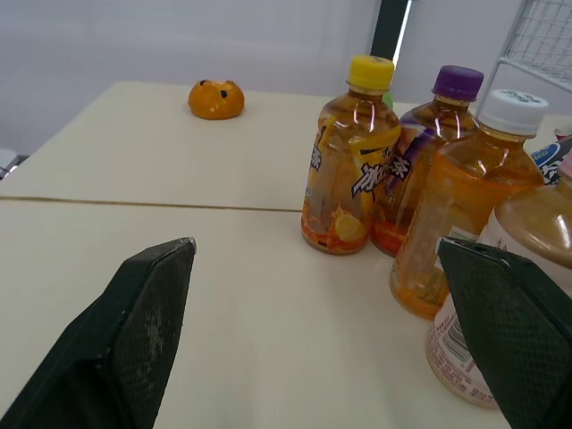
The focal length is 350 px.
Input: Give me the depth of point (501, 150).
A: 622 millimeters
B: 193 millimeters
C: 421 millimeters
D: 285 millimeters
Output: B
Input: What's the length of the vector from point (248, 407) to point (382, 312)?
A: 210 millimeters
B: 118 millimeters
Output: B
Input: point (365, 401) further than 340 millimeters from cam
A: No
B: Yes
Output: A
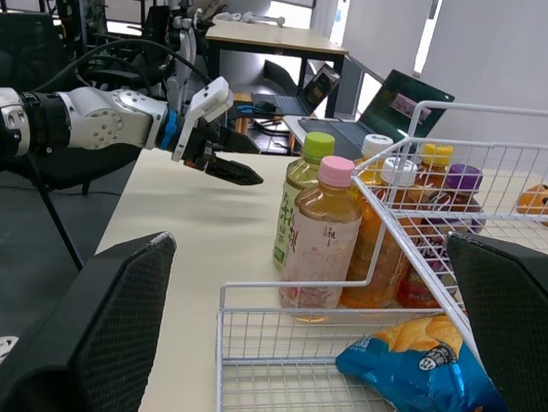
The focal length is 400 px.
Input: Give me the depth of point (463, 168).
A: 363 millimeters
B: 208 millimeters
C: 633 millimeters
D: 1104 millimeters
Output: A
Input: What's the length of the vector from point (317, 347) to point (525, 361)?
A: 301 millimeters
B: 443 millimeters
C: 204 millimeters
Output: A
Input: point (144, 200) further than 970 millimeters from cam
A: Yes
B: No
Output: B
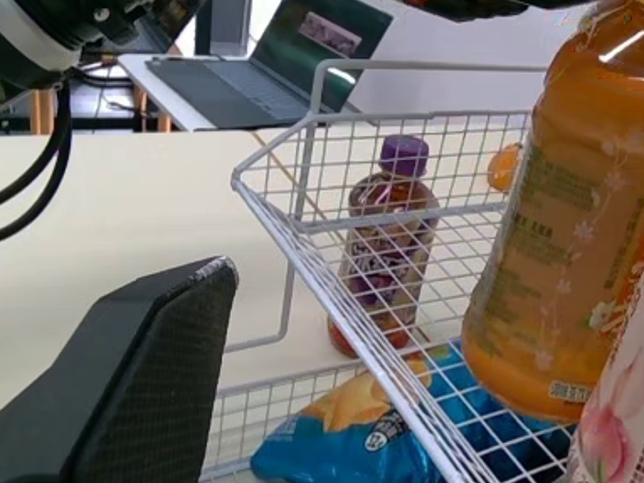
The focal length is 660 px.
Input: Give me the depth of point (612, 275).
A: 193 millimeters
B: 124 millimeters
Output: A
Input: What's the length of the vector from point (152, 291) to point (138, 478)?
A: 81 millimeters
B: 11 millimeters
C: 21 millimeters
D: 42 millimeters
Output: C
Input: point (592, 448) further than 100 millimeters from cam
A: No
B: Yes
Output: B
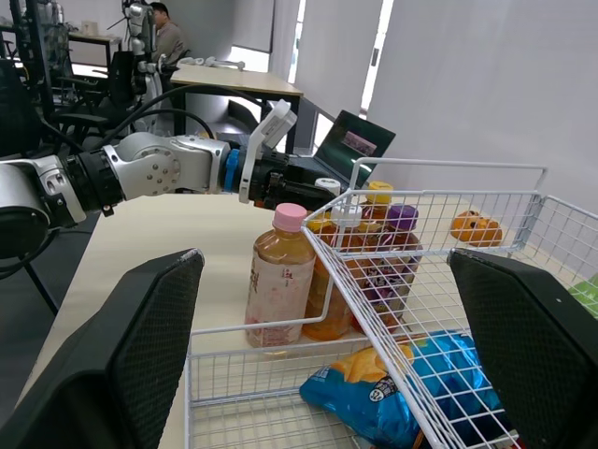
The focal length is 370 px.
Input: Give me the depth of point (277, 372).
A: 359 millimeters
B: 740 millimeters
C: 1525 millimeters
Output: A
Input: What's the length of the vector from point (271, 193) to point (223, 310)?
A: 147 millimeters
B: 210 millimeters
Output: A
Input: point (271, 193) further than 600 millimeters from cam
A: No
B: Yes
Output: A
